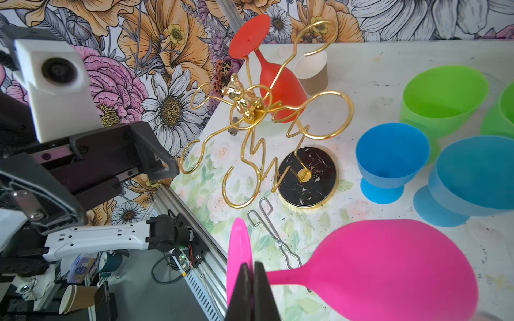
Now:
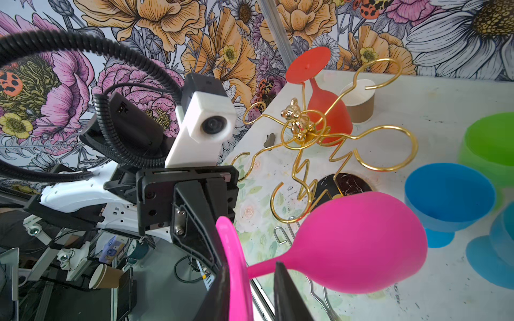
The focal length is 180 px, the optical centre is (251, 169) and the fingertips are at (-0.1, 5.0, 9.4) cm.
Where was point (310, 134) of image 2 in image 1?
[258, 111]
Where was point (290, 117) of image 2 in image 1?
[233, 94]
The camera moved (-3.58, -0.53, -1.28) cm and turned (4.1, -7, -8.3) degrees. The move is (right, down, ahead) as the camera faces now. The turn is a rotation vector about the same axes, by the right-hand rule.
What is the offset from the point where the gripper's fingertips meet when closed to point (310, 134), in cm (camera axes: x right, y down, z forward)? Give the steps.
Same point in image 1: (258, 111)
Lens distortion: small
Corrected for the turn = (258, 111) rotated by (-4.1, 7, 8.3) degrees = (287, 127)
Disparity in x = 287 - 310 = -23 px
Pixels from centre = 287 - 251 = 36 px
Depth = (focal length × move right - pixels from centre × move ahead) / disparity = (180 × (-3.58) - 36 × (-1.28)) / (-23) = (-644.4 - (-46.08)) / (-23) = -598.32 / (-23) = 26.0 cm
Right of the camera ≈ 8.5 cm
Down from the camera ≈ -4.8 cm
From the fingertips = (right, down, depth) - fingertips = (8.5, -4.8, 26.0) - (-0.1, 5.0, 9.4) = (8.6, -9.8, 16.6) cm
Between the fingers? no
